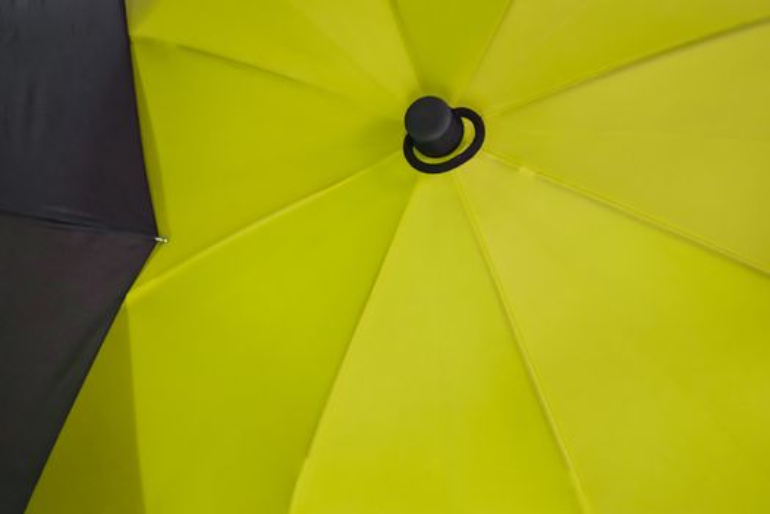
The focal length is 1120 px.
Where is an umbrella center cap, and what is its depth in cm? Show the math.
Pixel: (439, 134)
Endpoints: (407, 132), (483, 137)
Size in pixels = √((483 - 407)² + (137 - 132)²) = 76 px
Real size ≈ 6.0 cm
Distance from the camera = focal length · real size / size in pixels = 1120 · 6.0 / 76 = 88.4 cm
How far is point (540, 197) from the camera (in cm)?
89.7
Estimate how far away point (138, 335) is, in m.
0.985
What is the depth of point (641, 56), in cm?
87.7
